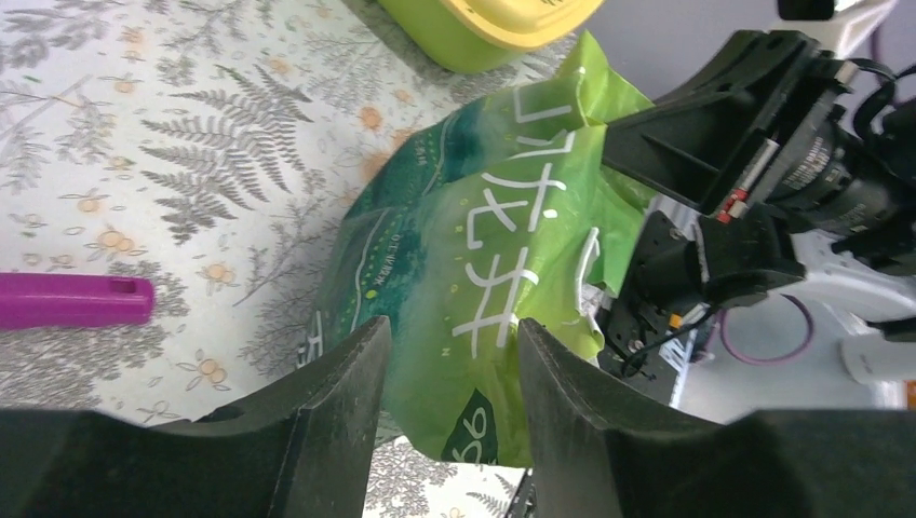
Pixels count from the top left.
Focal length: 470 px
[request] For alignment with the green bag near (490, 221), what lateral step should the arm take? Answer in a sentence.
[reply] I'd say 1.4 centimetres right.
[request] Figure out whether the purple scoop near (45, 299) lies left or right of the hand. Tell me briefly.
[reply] Hmm, left.
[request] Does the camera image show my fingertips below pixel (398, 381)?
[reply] No.
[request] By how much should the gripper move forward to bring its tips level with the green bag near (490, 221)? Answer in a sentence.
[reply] It's 4.9 centimetres.
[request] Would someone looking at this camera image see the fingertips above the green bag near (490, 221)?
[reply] No.
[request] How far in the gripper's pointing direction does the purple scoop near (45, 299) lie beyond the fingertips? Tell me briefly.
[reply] About 5.1 centimetres.
